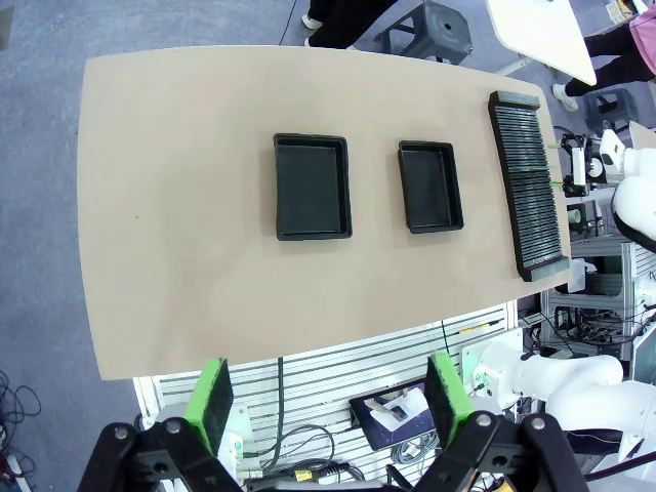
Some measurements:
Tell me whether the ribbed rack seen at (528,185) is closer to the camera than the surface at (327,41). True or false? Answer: true
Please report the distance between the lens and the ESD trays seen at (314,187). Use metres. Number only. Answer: 0.674
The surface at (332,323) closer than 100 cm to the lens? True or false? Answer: true
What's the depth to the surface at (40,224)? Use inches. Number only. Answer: 46.4
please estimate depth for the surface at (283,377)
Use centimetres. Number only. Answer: 78.9
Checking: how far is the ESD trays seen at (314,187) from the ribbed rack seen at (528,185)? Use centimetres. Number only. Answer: 56.9
